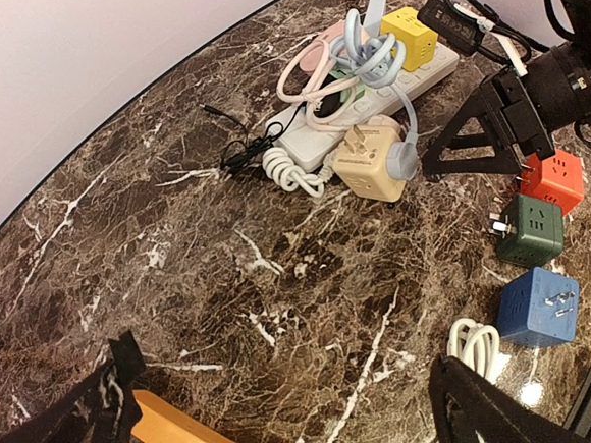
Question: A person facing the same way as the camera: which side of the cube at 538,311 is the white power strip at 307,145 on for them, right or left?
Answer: left

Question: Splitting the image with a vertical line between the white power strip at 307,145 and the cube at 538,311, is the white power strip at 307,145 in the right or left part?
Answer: left

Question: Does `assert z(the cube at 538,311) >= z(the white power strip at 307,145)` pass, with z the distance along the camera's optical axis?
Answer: no

